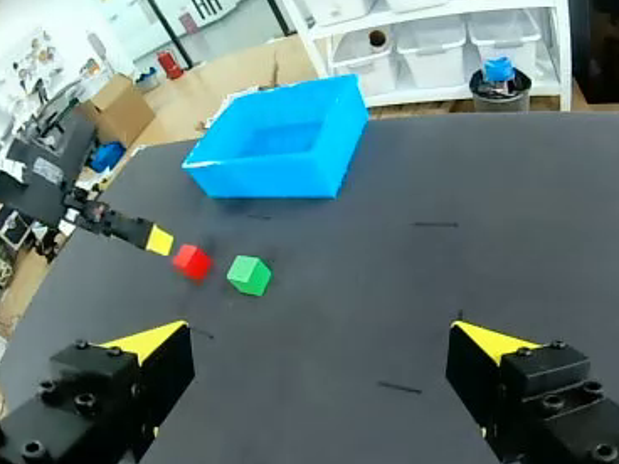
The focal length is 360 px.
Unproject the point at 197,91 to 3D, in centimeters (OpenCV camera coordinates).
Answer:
(-113.2, -137.1, 322.3)

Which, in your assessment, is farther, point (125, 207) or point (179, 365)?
point (125, 207)

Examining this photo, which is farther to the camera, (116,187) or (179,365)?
(116,187)

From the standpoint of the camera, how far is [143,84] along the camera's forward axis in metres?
4.040

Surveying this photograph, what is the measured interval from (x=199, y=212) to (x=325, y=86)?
0.853ft

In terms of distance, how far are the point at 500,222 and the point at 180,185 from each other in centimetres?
50.6

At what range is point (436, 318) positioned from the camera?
272mm

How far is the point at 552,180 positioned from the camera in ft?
0.964

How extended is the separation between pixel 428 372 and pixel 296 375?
112mm

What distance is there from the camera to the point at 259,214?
1.487ft

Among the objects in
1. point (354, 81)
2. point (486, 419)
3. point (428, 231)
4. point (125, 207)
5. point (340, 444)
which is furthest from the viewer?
point (125, 207)

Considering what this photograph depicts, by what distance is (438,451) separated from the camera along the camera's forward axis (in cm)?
20.6

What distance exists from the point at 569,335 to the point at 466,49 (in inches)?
57.20

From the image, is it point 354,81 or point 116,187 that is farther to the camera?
point 116,187

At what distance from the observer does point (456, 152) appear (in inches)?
14.80

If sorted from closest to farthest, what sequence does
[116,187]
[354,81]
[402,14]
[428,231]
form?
[428,231], [354,81], [116,187], [402,14]

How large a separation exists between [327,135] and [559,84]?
135.6 centimetres

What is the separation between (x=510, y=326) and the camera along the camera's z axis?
238 millimetres

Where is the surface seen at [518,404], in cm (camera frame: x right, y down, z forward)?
(4.6, 4.0, 6.3)

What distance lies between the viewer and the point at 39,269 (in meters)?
2.624

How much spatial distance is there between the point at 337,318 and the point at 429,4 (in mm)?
1265

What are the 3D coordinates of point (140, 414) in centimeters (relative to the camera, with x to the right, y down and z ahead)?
(-4.3, 4.6, 7.4)

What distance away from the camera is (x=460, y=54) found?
1.243m
